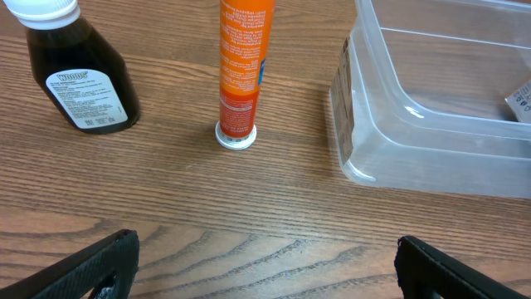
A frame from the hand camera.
Measure the gap from the fingertips to the container at (432, 135).

approx. 0.122 m

What is the full left/right, up/down, forward/back move of the jaws toward the dark bottle?

0.110 m left, then 0.048 m up, then 0.091 m forward

Looking at this frame, how far are the fingertips from the orange tube?

approx. 0.100 m

